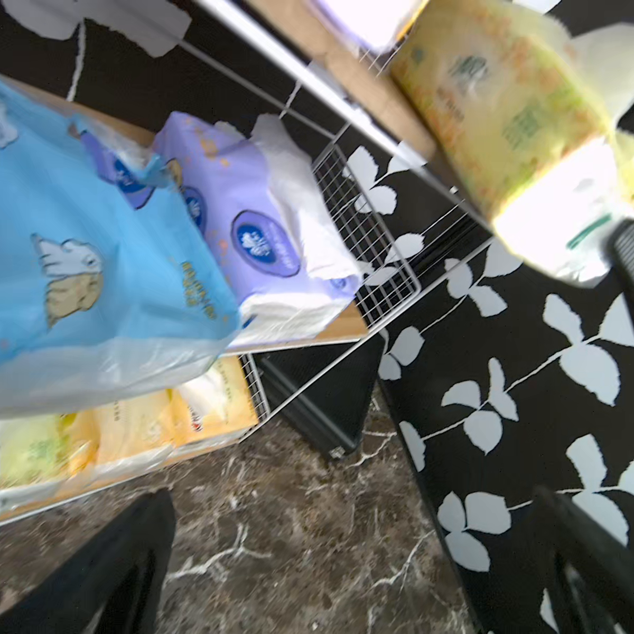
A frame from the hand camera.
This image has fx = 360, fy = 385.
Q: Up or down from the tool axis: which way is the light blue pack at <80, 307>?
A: Up
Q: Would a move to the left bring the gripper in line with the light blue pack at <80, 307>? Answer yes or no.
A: Yes
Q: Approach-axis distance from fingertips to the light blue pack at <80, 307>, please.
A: About 6.3 centimetres
